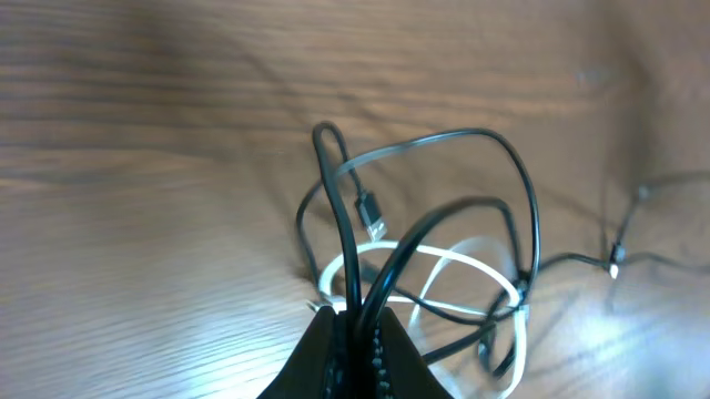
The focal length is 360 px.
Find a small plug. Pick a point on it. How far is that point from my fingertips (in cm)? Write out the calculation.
Where the fingertips would meet: pixel (354, 327), depth ≈ 9.5 cm
Small plug: pixel (366, 204), depth ≈ 27.3 cm
Ahead = object depth - fingertip depth = 27.3 - 9.5 = 17.8 cm
Right of the fingertips ≈ 0.8 cm
Down from the fingertips ≈ -3.0 cm
Distance = sqrt(ahead^2 + right^2 + down^2) = sqrt(17.8^2 + 0.8^2 + (-3.0)^2) = 18.1 cm
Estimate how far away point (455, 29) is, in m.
0.33
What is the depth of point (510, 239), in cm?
33.5
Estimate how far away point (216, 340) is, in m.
0.22
